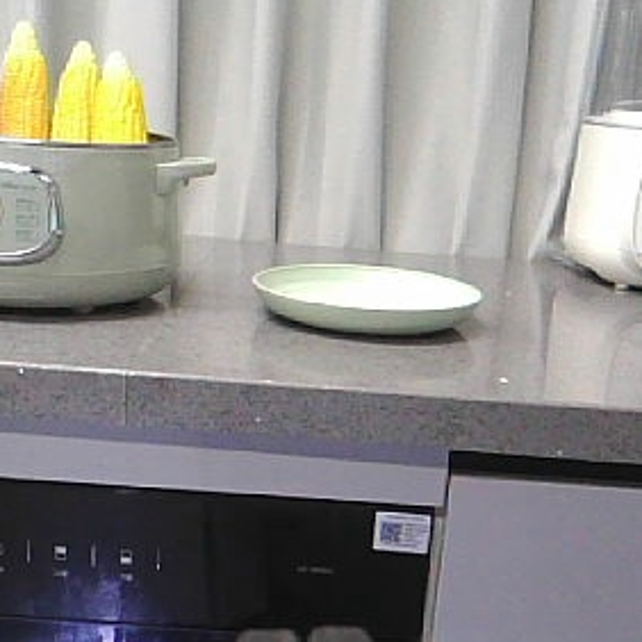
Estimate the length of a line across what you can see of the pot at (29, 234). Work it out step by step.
Physical size: about 12.5 cm
Opposite edges: (24, 305), (36, 141)
Size in pixels = sqrt((36 - 24)^2 + (305 - 141)^2) = 164 px
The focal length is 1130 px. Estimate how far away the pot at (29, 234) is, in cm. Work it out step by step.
Depth = focal length * physical size / size in pixels = 1130 * 12.5 / 164 = 86.1 cm
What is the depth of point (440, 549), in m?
0.829
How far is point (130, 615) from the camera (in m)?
0.852
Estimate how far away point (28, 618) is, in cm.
85.4
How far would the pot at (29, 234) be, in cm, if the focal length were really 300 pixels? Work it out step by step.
Depth = focal length * physical size / size in pixels = 300 * 12.5 / 164 = 22.9 cm
